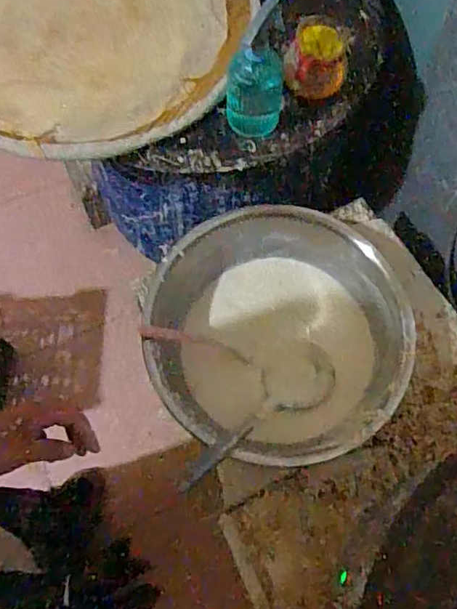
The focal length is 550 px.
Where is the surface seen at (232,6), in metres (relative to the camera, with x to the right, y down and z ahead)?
(0.007, -0.509, 0.896)

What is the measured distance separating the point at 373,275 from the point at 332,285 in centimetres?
7.4

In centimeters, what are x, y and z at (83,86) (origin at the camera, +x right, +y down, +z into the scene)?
(-22.6, -34.2, 83.8)

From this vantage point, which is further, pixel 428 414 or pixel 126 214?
pixel 126 214

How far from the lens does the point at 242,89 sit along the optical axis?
2.554 ft

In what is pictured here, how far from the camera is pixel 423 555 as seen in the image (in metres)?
0.795

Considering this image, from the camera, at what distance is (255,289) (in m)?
0.955

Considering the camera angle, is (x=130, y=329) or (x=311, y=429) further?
(x=130, y=329)

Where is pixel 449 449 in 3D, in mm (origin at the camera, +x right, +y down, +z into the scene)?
(339, 220, 862)

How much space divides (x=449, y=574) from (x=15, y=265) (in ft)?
4.250

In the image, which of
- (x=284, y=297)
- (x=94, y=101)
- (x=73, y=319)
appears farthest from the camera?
(x=73, y=319)

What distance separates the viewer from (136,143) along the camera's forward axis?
79.1 centimetres

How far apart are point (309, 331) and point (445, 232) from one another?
0.408m

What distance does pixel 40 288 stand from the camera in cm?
156.6

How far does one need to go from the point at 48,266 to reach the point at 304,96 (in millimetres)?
1002

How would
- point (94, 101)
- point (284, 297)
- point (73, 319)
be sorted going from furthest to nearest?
1. point (73, 319)
2. point (284, 297)
3. point (94, 101)

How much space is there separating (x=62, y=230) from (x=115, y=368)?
43.5cm

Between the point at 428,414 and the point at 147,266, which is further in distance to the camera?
the point at 147,266

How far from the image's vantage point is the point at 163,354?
811mm

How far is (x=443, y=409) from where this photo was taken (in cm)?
89.6

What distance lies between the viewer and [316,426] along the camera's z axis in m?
0.846

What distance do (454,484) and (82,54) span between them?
0.883 metres

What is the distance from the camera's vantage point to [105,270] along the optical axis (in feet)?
5.156
